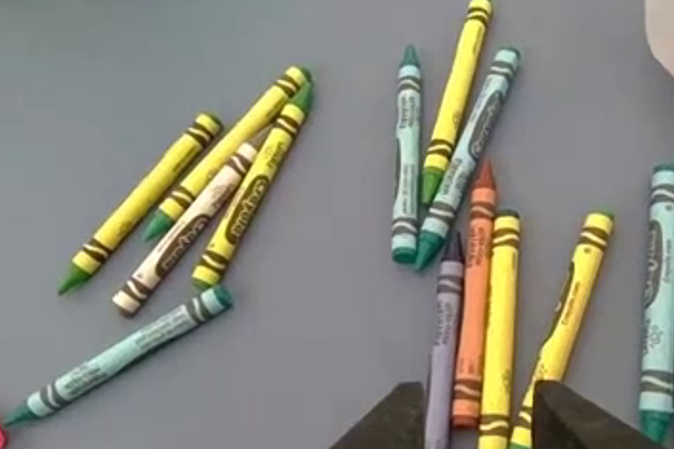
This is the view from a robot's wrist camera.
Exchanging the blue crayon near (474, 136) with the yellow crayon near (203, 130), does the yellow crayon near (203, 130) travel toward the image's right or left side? Right.
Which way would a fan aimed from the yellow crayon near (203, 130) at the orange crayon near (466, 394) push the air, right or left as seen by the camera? Right.
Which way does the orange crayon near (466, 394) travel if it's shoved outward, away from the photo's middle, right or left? Right.
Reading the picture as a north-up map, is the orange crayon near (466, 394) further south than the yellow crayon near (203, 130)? Yes.
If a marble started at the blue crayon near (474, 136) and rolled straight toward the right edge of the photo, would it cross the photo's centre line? No.
